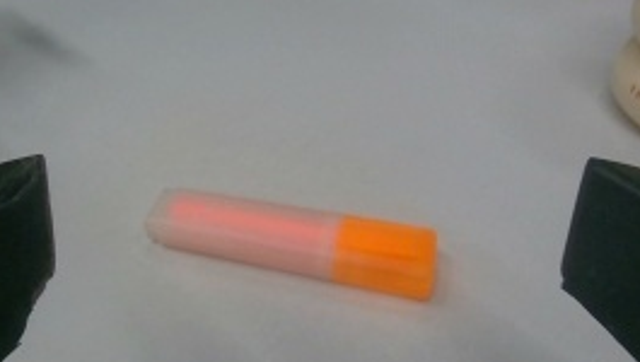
Please tell me the depth of the point at (542,42) as seen from the camera.
Answer: 33.9 cm
Please tell me the depth of the point at (327,165) as seen from the camera.
Answer: 25.6 cm
Please tell me the depth of the point at (563,92) as seen from the camera.
Answer: 29.6 cm
Please tell me the depth of the point at (450,259) as seen from the camera.
Answer: 21.3 cm
Please tell me the depth of the point at (416,201) as seen from the camera.
Answer: 23.7 cm
Please tell me the depth of the point at (39,141) as seen from the camera.
Answer: 27.7 cm
the depth at the point at (8,334)?
Answer: 7.0 cm
How far is the point at (416,201) away from the point at (327,165)?
Answer: 4.6 cm
